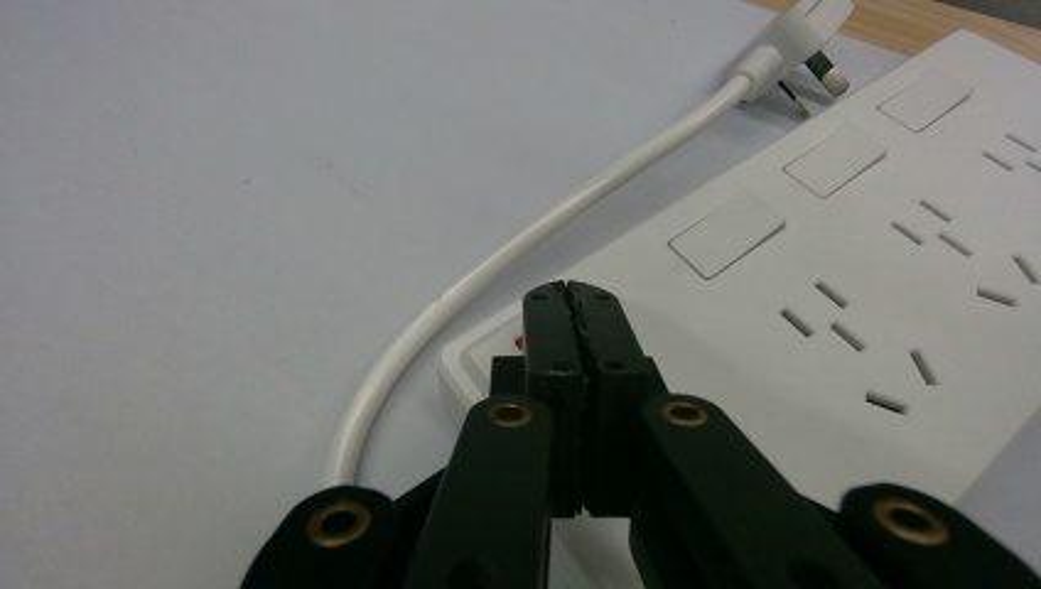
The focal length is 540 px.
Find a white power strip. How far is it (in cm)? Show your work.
Location: (826, 288)
Opposite edges: (782, 140), (982, 467)
Apparent size = √((982 − 782)² + (467 − 140)²) = 383 px
Actual size ≈ 9.1 cm
Distance from the camera = focal length × actual size / apparent size = 540 × 9.1 / 383 = 12.8 cm
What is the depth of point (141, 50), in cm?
21.2
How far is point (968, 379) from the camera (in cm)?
11.2
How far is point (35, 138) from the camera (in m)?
0.184
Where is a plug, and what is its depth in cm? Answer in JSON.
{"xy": [786, 45], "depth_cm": 17.1}
